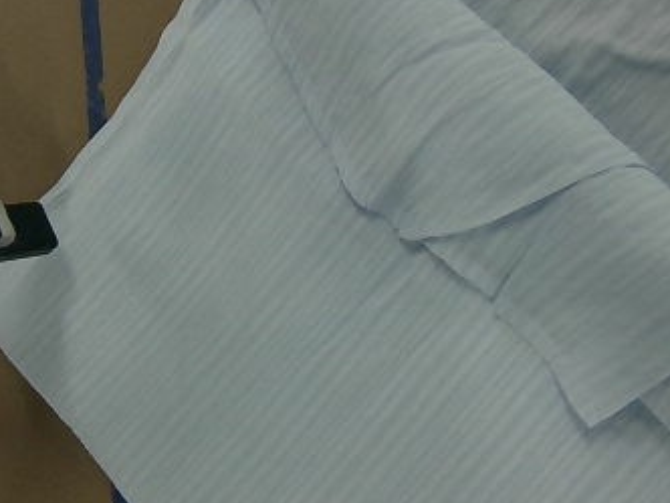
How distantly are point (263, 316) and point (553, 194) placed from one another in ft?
0.418

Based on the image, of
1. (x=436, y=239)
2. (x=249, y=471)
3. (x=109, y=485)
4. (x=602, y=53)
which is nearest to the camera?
(x=602, y=53)

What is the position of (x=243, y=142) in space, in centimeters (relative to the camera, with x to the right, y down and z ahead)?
(-3.8, -4.6, 38.7)

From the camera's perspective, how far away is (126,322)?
40.6 centimetres

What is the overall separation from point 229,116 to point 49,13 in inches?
4.29

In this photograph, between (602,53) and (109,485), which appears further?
(109,485)

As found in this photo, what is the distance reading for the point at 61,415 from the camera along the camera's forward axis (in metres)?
0.415

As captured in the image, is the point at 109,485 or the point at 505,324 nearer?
the point at 505,324

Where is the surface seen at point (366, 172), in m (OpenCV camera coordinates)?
(0.012, -0.031, 0.367)

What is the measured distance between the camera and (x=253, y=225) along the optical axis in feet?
1.267

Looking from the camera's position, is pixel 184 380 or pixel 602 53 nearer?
pixel 602 53

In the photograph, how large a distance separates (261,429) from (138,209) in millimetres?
108

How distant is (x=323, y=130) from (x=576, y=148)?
101 mm

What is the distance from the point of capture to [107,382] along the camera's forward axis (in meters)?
0.408

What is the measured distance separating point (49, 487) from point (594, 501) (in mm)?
235

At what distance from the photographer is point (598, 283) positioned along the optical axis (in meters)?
0.325

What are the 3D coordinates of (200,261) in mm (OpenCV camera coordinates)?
(-57, 4, 394)

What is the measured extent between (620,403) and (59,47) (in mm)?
284

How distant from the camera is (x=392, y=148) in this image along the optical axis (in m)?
0.363

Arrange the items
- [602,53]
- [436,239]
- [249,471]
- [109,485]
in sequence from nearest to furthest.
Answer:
[602,53], [436,239], [249,471], [109,485]

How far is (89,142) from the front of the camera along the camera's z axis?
0.414 m

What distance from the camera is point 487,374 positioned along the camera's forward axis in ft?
1.158

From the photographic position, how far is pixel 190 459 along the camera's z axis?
0.393 metres
